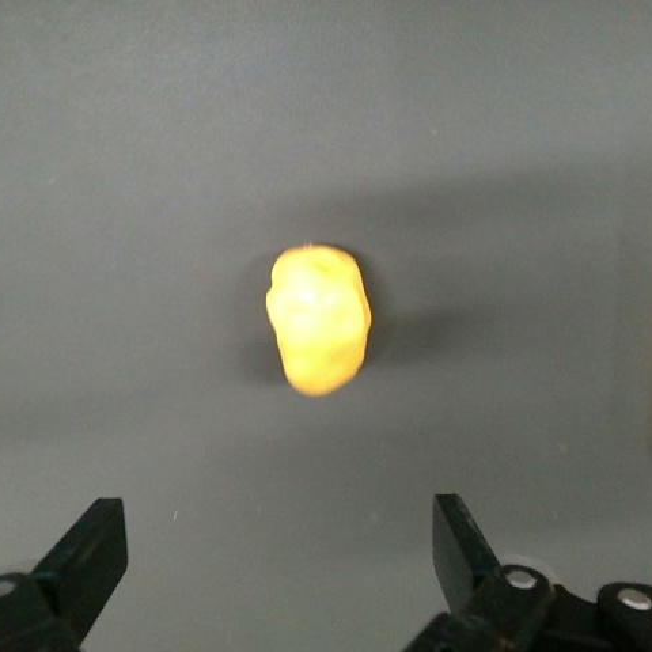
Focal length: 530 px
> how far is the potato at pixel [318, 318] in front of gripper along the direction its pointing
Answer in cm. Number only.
14.9
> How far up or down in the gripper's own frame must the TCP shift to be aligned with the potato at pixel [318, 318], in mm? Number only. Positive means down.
-57
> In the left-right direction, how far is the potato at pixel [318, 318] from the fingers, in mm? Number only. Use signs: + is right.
13
